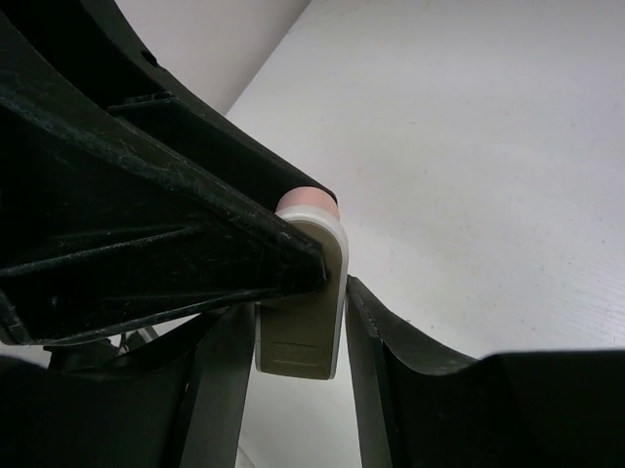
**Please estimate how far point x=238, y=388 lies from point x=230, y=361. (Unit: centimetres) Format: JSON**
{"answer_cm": 1.4}

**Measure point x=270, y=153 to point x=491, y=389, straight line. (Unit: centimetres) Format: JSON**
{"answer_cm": 10.9}

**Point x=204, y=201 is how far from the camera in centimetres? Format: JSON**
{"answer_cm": 9.4}

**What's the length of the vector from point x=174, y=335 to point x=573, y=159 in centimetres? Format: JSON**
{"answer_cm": 39.1}

